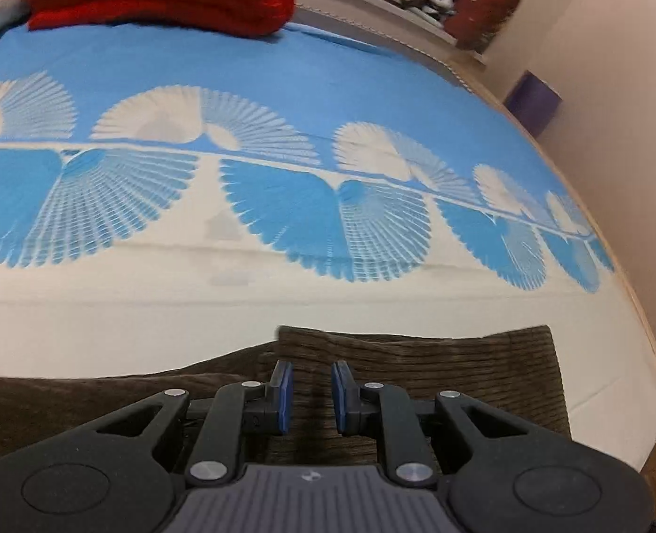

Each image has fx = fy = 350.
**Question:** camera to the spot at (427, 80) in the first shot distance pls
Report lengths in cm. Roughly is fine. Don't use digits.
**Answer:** ninety-one centimetres

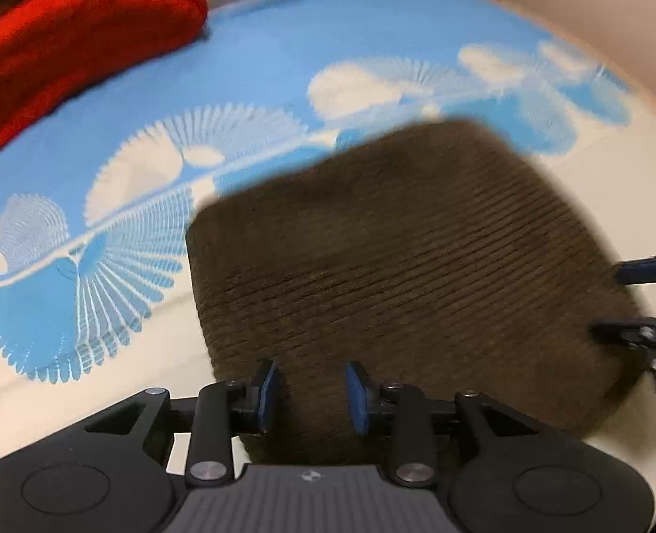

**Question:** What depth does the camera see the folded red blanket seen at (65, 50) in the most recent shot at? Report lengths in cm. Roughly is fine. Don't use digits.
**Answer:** forty-two centimetres

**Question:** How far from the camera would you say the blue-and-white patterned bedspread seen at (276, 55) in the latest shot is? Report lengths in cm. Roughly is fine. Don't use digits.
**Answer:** fifty-six centimetres

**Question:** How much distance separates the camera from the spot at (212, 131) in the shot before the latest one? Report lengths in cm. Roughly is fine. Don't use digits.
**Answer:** thirty-seven centimetres

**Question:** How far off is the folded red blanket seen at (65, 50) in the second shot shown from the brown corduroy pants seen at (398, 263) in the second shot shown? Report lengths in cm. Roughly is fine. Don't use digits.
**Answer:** sixty-eight centimetres

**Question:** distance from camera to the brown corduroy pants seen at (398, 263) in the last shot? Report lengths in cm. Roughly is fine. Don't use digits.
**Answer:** twenty-four centimetres

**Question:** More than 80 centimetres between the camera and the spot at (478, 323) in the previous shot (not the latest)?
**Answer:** no

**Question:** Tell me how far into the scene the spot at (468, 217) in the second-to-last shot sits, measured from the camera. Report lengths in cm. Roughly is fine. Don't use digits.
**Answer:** fifty centimetres

